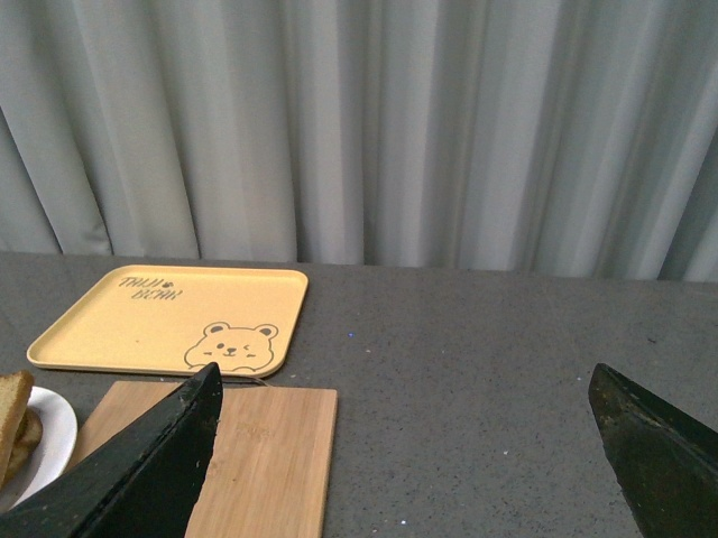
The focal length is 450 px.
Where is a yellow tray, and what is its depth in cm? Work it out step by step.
Position in the image: (150, 318)
Edges: (62, 316), (294, 324)
Size in the image = √((294 − 62)² + (324 − 316)²) = 232 px
True size ≈ 31.2 cm
Depth = focal length × true size / size in the image = 450 × 31.2 / 232 = 60.5 cm
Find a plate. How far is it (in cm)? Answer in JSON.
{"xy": [48, 460], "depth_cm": 39.1}
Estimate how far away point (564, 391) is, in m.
0.49
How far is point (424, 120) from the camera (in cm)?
61.9
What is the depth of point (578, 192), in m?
0.67
